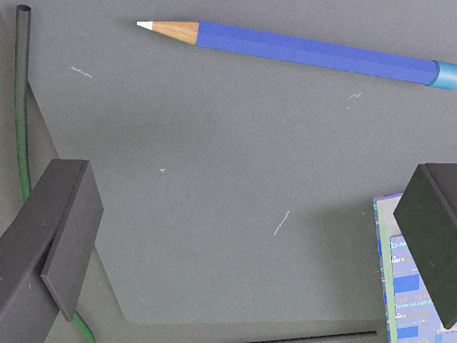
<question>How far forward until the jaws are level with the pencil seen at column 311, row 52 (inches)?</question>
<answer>1.4 inches</answer>
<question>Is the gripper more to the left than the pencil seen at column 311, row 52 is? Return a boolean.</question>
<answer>true</answer>
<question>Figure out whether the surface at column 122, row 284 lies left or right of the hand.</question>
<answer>left</answer>
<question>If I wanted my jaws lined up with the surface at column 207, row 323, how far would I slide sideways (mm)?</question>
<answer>left by 11 millimeters</answer>
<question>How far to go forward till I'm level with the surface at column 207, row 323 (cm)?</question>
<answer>4.4 centimeters</answer>
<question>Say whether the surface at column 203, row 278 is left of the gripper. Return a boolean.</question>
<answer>true</answer>
